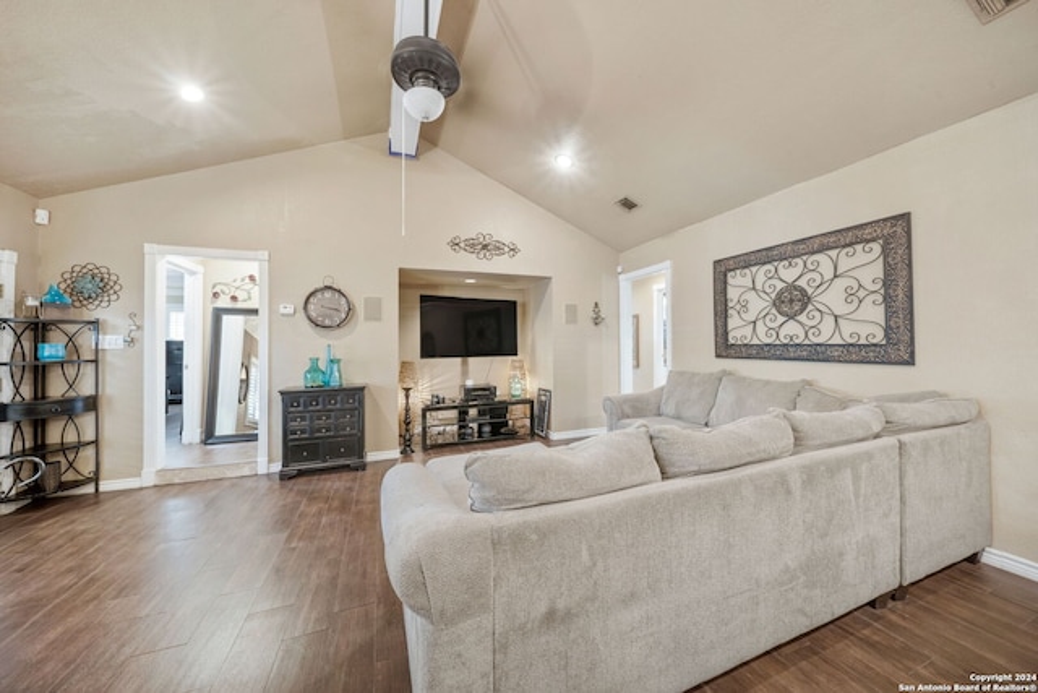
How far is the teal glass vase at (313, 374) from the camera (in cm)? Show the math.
Opposite edges: (313, 356), (313, 387)
True span ≈ 31.2 cm
Span in pixels = 387 − 356 = 31 px
Focal length ≈ 390 px
Depth = focal length × true span ÷ span in pixels = 390 × 31.2 ÷ 31 = 392.5 cm
